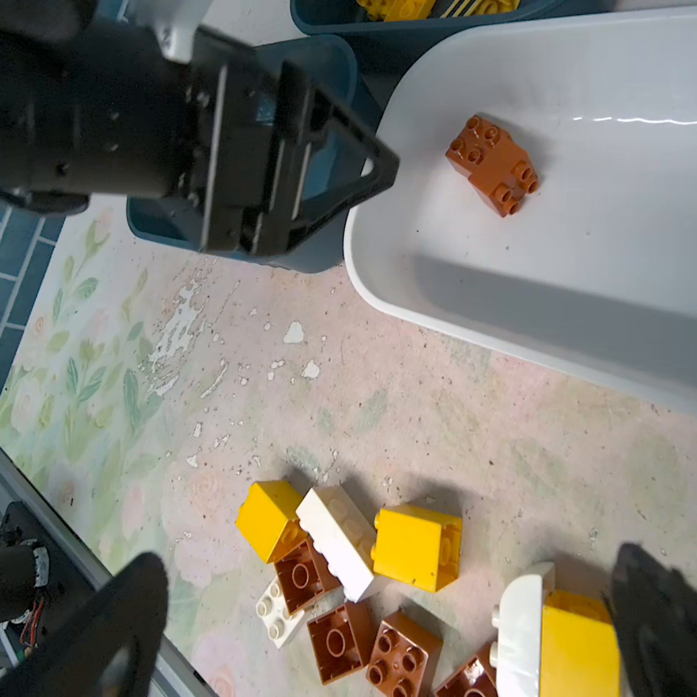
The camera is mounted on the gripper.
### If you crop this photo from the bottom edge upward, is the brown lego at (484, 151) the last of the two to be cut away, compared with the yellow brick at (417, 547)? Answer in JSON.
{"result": "yes"}

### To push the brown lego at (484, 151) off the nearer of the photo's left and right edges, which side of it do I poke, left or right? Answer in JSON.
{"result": "left"}

